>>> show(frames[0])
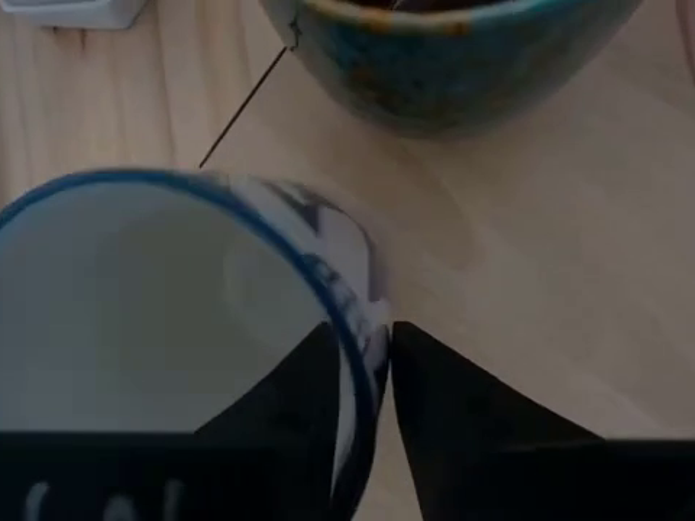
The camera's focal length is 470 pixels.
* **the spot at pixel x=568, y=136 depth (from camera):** 176 millimeters
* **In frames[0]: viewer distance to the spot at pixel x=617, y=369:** 166 millimeters
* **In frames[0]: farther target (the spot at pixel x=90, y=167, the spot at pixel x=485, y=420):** The spot at pixel x=90, y=167
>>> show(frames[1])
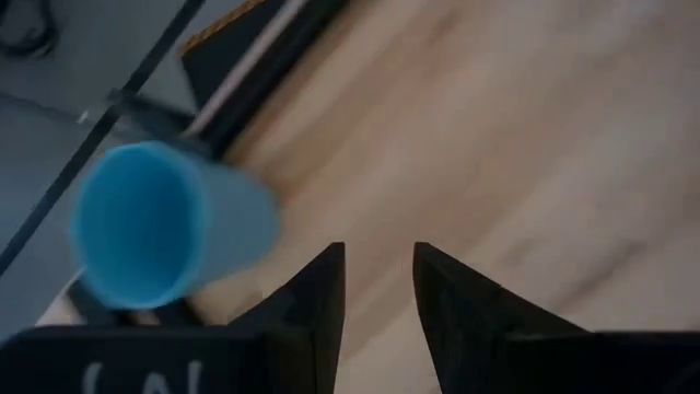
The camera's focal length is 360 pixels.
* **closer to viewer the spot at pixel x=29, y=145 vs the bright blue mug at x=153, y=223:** The bright blue mug at x=153, y=223
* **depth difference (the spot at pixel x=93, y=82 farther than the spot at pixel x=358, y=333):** 941 millimeters
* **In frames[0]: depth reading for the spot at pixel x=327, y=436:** 74 millimeters
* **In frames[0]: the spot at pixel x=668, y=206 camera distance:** 169 millimeters
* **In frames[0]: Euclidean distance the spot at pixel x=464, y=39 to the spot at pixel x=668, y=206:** 132 millimeters
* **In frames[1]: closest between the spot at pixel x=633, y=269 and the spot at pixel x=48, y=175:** The spot at pixel x=633, y=269
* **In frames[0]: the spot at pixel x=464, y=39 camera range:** 78 millimeters
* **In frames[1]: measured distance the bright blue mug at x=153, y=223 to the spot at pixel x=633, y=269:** 275 millimeters
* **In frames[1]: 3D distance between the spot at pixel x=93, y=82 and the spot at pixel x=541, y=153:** 1428 millimeters
